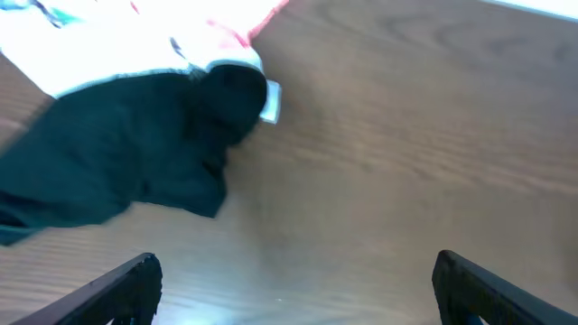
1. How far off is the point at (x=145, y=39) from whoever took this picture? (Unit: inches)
14.0 in
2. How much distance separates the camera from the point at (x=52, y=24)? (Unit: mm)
339 mm
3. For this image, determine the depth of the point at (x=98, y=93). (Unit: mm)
303 mm
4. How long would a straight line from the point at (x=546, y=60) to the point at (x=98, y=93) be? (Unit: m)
0.695 m
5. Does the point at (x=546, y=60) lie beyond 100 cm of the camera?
no
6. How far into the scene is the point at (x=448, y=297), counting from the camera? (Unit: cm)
8.5 cm
